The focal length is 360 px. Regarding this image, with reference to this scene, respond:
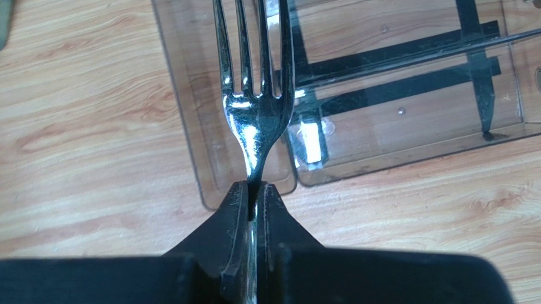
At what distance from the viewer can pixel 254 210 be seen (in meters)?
0.12

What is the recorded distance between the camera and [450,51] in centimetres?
34.4

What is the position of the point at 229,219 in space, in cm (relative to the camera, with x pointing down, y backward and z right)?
(1.9, -10.3, -1.2)

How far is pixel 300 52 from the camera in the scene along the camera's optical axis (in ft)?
1.12

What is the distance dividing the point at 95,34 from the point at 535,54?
41.7 cm

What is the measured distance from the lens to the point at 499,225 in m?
0.36

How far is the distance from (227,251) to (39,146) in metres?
0.34

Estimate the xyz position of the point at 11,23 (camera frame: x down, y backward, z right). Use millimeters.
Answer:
(-125, -331, -251)

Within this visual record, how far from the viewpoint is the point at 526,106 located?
13.76 inches

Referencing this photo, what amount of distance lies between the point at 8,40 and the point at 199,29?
18.8 centimetres

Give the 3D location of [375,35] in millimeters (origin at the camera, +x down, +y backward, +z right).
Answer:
(-110, -341, 98)

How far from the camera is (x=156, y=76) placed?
33.9 cm

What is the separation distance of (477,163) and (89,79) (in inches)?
15.04

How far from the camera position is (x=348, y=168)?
35.0 centimetres

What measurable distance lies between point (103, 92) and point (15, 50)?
0.10 meters

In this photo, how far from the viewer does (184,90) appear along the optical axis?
1.117 ft

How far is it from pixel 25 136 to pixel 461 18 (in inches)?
17.09

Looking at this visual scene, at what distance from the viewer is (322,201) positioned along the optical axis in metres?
0.35
